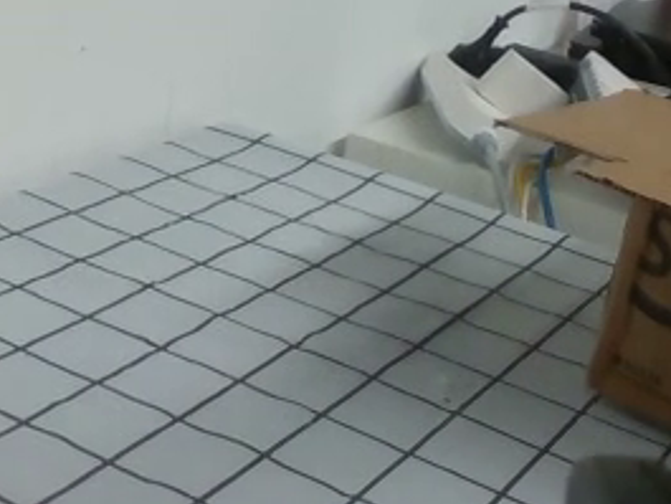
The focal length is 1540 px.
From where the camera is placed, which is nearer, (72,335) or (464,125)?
(72,335)

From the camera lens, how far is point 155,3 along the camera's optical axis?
0.91m

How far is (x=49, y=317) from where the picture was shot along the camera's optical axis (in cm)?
68.4

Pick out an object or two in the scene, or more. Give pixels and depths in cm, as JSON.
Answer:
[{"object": "open cardboard box", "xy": [662, 252], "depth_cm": 66.8}]

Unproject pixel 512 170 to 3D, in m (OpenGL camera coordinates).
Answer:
(0.134, 0.062, -1.178)

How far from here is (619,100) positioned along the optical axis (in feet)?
2.66

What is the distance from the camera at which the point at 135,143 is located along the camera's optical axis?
0.95 m

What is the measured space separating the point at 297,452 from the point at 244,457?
2.4 cm

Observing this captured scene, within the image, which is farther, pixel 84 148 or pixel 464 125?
pixel 464 125

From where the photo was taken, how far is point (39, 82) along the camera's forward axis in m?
0.83

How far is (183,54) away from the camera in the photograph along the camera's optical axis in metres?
0.96

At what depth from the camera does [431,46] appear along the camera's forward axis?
54.19 inches

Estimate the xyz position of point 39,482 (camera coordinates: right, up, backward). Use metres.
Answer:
(-0.106, -0.082, -0.549)

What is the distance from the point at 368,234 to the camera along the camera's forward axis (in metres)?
0.87

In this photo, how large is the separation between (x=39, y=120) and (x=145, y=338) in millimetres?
209

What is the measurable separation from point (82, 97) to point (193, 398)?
0.965 ft

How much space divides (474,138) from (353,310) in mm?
494

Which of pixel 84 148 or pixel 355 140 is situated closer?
pixel 84 148
